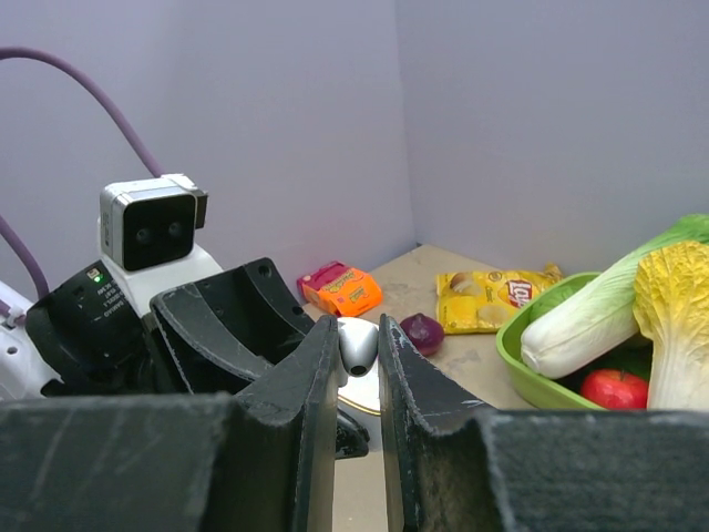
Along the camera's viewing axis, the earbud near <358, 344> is 13.8 cm out.
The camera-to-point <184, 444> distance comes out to 3.2 cm.
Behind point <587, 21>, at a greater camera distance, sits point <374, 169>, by 35.9 cm.
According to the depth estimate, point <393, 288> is 89.2 cm from the camera.
